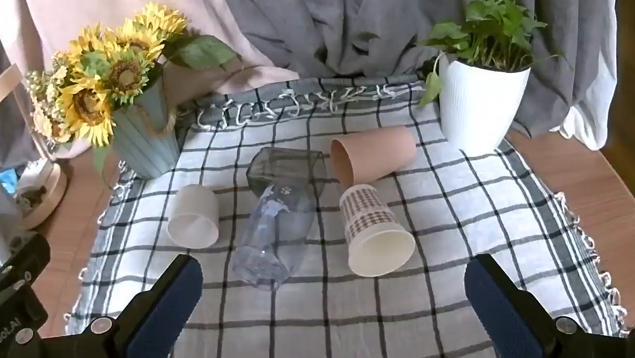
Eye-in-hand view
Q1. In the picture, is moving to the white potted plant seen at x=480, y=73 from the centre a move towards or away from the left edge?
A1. away from

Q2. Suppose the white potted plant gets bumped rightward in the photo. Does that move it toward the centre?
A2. no

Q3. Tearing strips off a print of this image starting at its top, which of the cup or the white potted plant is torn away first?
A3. the white potted plant

